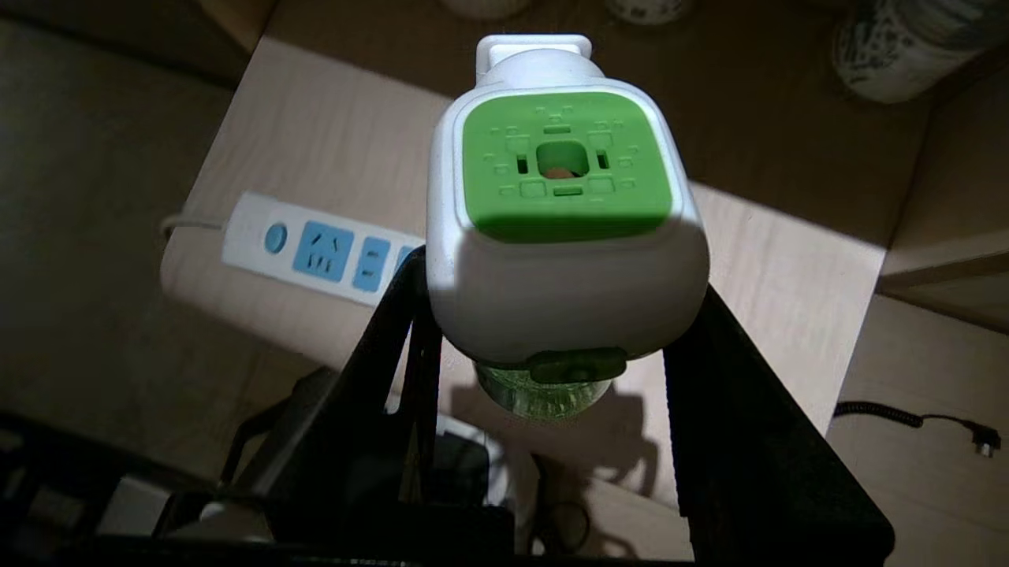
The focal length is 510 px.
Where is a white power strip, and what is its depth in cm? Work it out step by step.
Position in the image: (327, 253)
Edges: (310, 287), (330, 214)
Apparent size = √((330 − 310)² + (287 − 214)²) = 76 px
Physical size ≈ 5.3 cm
Depth = focal length × physical size ÷ apparent size = 510 × 5.3 ÷ 76 = 35.6 cm
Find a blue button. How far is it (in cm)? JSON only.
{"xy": [274, 241], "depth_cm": 35.9}
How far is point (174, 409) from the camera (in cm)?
112.7
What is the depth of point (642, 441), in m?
0.314
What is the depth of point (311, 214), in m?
0.359
